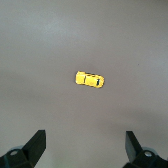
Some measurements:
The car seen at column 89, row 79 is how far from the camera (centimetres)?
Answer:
49.2 centimetres
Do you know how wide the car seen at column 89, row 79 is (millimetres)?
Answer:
44 millimetres
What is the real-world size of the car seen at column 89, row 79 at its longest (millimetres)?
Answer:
105 millimetres
